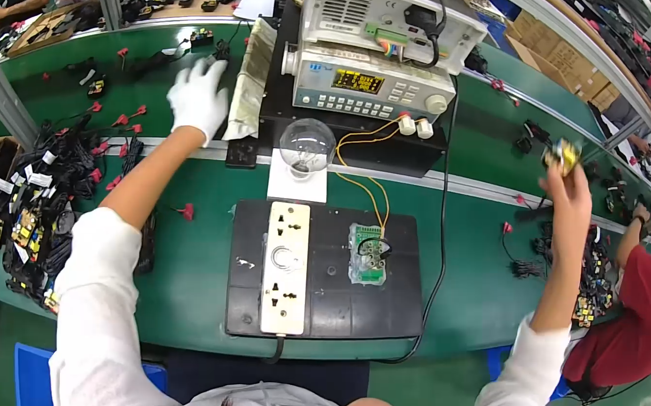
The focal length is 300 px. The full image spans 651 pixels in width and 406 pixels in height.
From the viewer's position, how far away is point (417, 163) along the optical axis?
53.0 cm

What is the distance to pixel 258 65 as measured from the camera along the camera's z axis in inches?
21.36

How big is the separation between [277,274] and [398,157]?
305 millimetres

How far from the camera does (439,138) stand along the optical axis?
1.551 ft

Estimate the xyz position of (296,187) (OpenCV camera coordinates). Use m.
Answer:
(-0.043, -0.024, 0.441)

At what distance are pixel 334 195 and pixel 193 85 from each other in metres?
0.288

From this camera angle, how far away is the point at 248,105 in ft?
1.602

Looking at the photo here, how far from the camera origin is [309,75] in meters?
0.353

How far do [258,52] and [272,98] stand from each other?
0.737 ft

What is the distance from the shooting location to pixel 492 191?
57.7 centimetres

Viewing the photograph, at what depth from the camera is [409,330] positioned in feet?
1.303

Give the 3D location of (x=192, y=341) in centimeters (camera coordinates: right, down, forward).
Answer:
(-20.4, 20.7, 39.0)

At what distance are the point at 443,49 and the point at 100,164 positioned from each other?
0.567 metres

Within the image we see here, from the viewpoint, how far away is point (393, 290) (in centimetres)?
41.2

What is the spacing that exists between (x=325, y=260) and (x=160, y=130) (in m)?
0.373

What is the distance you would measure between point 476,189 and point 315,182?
342mm

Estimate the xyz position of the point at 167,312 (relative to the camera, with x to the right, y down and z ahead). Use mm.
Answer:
(-247, 165, 398)

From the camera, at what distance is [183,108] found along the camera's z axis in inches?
16.16
